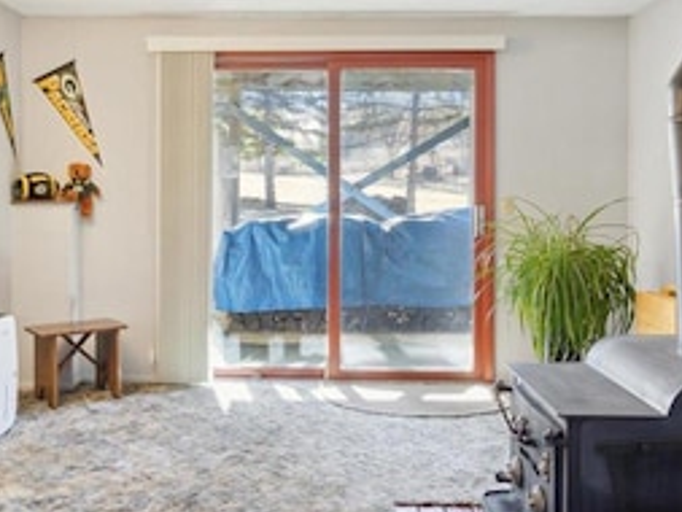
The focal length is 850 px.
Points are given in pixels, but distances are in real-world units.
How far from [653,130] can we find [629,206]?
0.58 m

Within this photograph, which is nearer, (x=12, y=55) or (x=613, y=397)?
(x=613, y=397)

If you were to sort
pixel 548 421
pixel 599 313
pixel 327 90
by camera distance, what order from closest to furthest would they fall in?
1. pixel 548 421
2. pixel 599 313
3. pixel 327 90

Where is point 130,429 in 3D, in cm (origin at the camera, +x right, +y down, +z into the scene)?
(-108, 88, 443)

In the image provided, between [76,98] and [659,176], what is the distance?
11.7 ft

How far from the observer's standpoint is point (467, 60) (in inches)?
211

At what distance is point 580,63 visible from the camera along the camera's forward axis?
211 inches

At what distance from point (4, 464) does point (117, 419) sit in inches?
31.4

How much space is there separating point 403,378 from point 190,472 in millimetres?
2003

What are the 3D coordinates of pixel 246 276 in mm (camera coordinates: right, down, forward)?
(-609, 118, 5464)

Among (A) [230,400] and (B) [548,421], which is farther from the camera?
(A) [230,400]

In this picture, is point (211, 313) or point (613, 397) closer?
point (613, 397)

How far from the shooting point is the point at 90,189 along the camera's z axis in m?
5.34

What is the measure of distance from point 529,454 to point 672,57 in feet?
9.05

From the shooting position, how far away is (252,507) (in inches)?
135

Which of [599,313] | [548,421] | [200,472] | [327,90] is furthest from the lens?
[327,90]

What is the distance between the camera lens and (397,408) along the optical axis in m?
4.90

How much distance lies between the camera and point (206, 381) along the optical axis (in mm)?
5382

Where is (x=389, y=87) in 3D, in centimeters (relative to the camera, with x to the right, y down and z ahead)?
(31, -109, 539)

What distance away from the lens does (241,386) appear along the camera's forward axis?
209 inches

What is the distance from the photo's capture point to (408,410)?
4854 millimetres

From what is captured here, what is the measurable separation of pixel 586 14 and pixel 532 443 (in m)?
3.33

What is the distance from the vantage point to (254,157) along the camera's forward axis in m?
5.43
